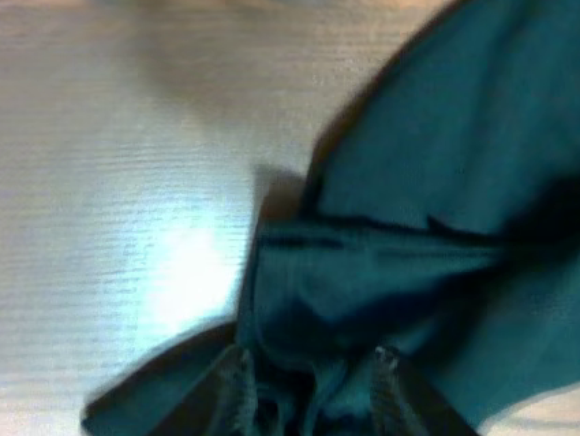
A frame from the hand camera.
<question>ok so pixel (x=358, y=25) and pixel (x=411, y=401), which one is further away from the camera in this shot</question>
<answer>Pixel (x=358, y=25)</answer>
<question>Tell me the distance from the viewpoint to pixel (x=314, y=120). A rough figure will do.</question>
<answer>20 cm</answer>
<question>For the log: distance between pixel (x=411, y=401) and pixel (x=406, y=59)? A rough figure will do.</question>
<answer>17 cm</answer>
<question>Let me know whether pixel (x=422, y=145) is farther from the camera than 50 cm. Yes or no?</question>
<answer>No</answer>
